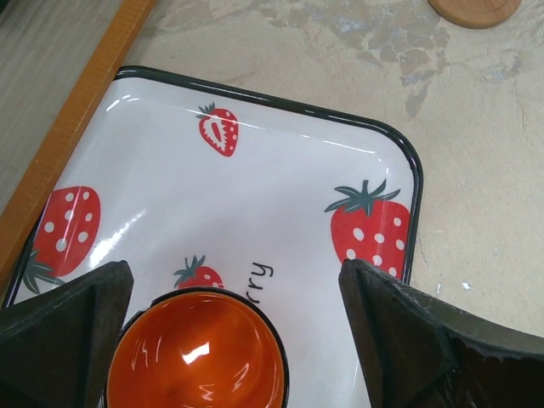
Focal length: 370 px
* **camera-to-point at <377, 337> distance:** 114 mm
* **camera-to-tray near <273, 195> distance:** 278 mm
* **camera-to-orange cup near <199, 358> distance:** 244 mm
* **camera-to-point at <163, 76> distance:** 278 mm
* **camera-to-point at <22, 108> distance:** 275 mm
* **camera-to-point at <56, 304> distance:** 92 mm
* **camera-nearest of the point at <380, 370> and the point at <277, 25>:** the point at <380, 370>
* **camera depth of the point at <70, 161>:** 263 mm
